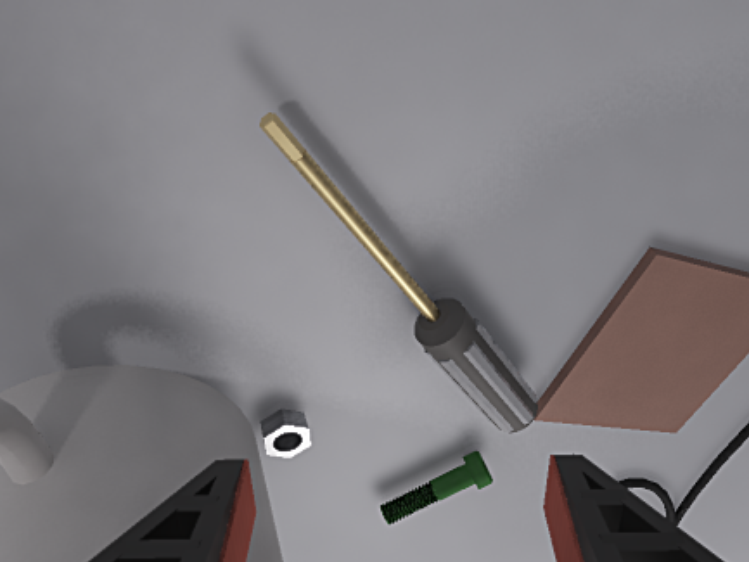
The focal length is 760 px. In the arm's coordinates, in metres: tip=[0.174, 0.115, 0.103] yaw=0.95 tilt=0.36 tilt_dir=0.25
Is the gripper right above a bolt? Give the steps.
Bolt: at (440, 488)
Where the gripper would land: (301, 220)
Offset right in the image ≈ 0.033 m
Offset up in the image ≈ -0.110 m
Image right, in the arm's axes = (cos(yaw), sin(yaw)) = (cos(0.95), sin(0.95)) = (0.582, 0.813)
Image up, in the arm's axes = (-sin(yaw), cos(yaw)) = (-0.813, 0.582)
Move = offset right × image right + offset up × image up = 0.033 × (0.582, 0.813) + (-0.110) × (-0.813, 0.582) = (0.109, -0.037) m
Target = tip + move = (0.174, 0.115) + (0.109, -0.037) = (0.283, 0.078) m
Length of the move = √(0.109² + (-0.037)²) = 0.115 m
Lined up (within 0.02 m)? 0.115 ≥ 0.02, so no
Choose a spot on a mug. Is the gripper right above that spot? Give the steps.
Mug: at (59, 514)
Where the gripper would land: (301, 220)
Offset right in the image ≈ -0.063 m
Offset up in the image ≈ -0.030 m
Image right, in the arm's axes = (cos(yaw), sin(yaw)) = (cos(0.95), sin(0.95)) = (0.582, 0.813)
Image up, in the arm's axes = (-sin(yaw), cos(yaw)) = (-0.813, 0.582)
Move = offset right × image right + offset up × image up = -0.063 × (0.582, 0.813) + (-0.030) × (-0.813, 0.582) = (-0.012, -0.069) m
Target = tip + move = (0.174, 0.115) + (-0.012, -0.069) = (0.162, 0.046) m
Length of the move = √((-0.012)² + (-0.069)²) = 0.070 m
Lined up (within 0.02 m)? 0.070 ≥ 0.02, so no
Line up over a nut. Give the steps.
Nut: at (286, 440)
Where the gripper would land: (301, 220)
Offset right in the image ≈ -0.014 m
Offset up in the image ≈ -0.074 m
Image right, in the arm's axes = (cos(yaw), sin(yaw)) = (cos(0.95), sin(0.95)) = (0.582, 0.813)
Image up, in the arm's axes = (-sin(yaw), cos(yaw)) = (-0.813, 0.582)
Move = offset right × image right + offset up × image up = -0.014 × (0.582, 0.813) + (-0.074) × (-0.813, 0.582) = (0.052, -0.054) m
Target = tip + move = (0.174, 0.115) + (0.052, -0.054) = (0.226, 0.061) m
Length of the move = √(0.052² + (-0.054)²) = 0.075 m
Lined up before moving (within 0.02 m)? 0.075 ≥ 0.02, so no
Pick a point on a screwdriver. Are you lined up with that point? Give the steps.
Screwdriver: at (436, 320)
Where the gripper would land: (301, 220)
Offset right in the image ≈ 0.029 m
Offset up in the image ≈ -0.031 m
Image right, in the arm's axes = (cos(yaw), sin(yaw)) = (cos(0.95), sin(0.95)) = (0.582, 0.813)
Image up, in the arm's axes = (-sin(yaw), cos(yaw)) = (-0.813, 0.582)
Move = offset right × image right + offset up × image up = 0.029 × (0.582, 0.813) + (-0.031) × (-0.813, 0.582) = (0.042, 0.006) m
Target = tip + move = (0.174, 0.115) + (0.042, 0.006) = (0.216, 0.121) m
Length of the move = √(0.042² + 0.006²) = 0.042 m
Lined up (within 0.02 m)? 0.042 ≥ 0.02, so no
